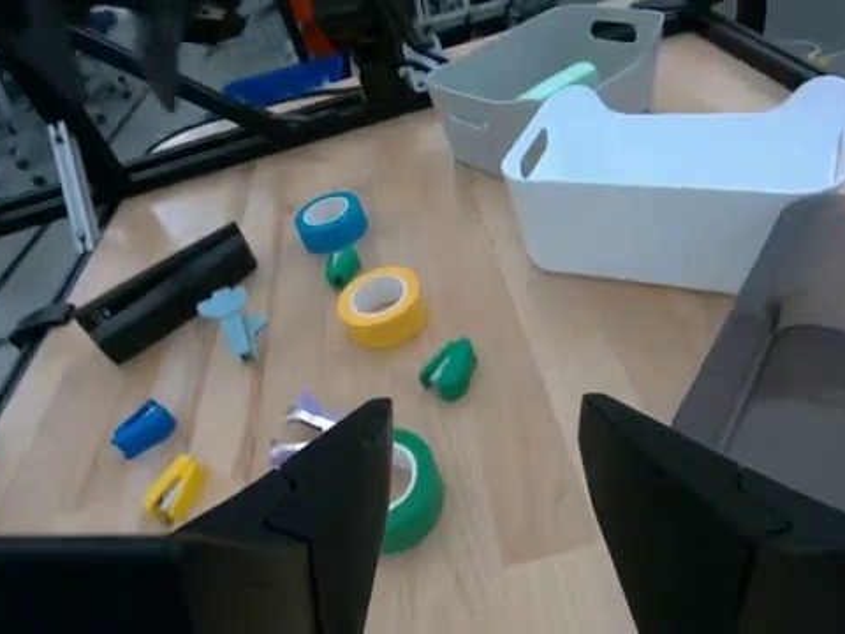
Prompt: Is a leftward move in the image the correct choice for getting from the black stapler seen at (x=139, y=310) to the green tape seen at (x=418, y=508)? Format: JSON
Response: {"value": "no"}

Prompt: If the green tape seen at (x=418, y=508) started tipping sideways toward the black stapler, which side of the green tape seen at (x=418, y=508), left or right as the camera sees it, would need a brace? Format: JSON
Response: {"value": "left"}

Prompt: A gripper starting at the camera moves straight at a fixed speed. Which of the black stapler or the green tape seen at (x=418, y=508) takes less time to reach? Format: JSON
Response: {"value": "the green tape"}

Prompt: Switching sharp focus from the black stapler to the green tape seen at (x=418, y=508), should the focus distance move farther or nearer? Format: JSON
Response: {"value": "nearer"}

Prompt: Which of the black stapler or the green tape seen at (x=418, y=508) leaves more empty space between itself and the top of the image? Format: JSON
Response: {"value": "the green tape"}

